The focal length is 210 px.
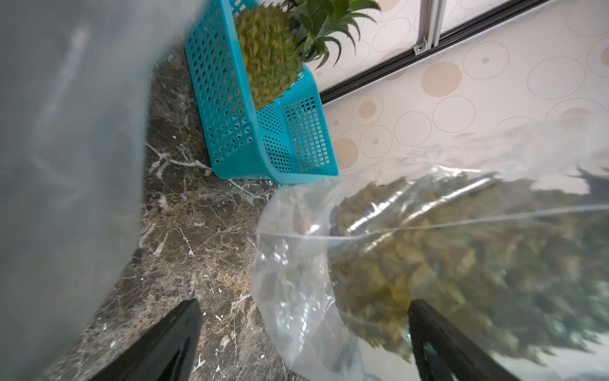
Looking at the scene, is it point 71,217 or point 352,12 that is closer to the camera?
point 71,217

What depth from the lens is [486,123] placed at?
1.929 feet

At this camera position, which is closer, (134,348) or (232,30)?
(134,348)

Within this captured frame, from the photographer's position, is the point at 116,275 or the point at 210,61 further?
the point at 210,61

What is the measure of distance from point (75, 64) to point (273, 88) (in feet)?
0.661

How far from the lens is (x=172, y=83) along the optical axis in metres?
0.269

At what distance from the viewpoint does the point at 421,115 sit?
0.660 m

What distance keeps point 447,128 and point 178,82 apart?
0.685m

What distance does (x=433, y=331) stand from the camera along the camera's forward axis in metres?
0.076

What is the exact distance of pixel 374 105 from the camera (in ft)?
2.370

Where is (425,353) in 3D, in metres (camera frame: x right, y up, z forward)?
(0.048, -0.059, 0.083)

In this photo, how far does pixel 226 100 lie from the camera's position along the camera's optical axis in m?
0.254

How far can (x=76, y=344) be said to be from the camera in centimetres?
14.4

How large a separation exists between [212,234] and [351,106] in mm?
657

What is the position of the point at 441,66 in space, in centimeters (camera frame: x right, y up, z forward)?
(42.7, 35.3, 64.8)

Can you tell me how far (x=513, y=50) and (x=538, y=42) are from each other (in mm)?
51

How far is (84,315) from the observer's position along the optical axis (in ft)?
0.493

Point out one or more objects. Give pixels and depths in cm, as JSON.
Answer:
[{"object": "blue basket", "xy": [230, 116], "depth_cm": 25.0}]
